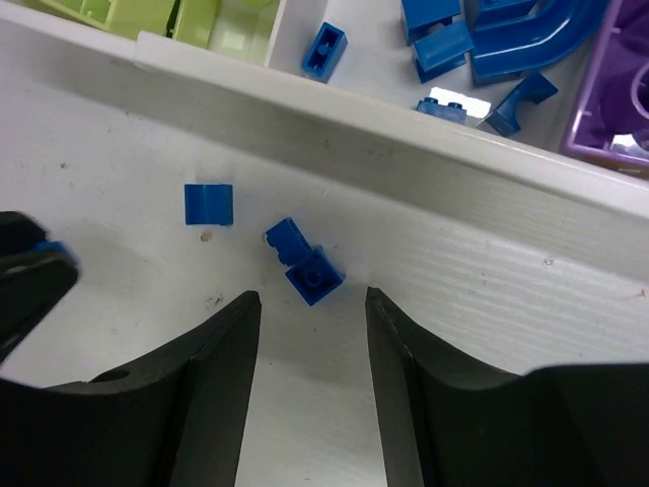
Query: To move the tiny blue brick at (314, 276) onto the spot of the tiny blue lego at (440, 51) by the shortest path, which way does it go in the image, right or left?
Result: right
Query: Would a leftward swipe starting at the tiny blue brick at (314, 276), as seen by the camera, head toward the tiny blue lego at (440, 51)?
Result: no
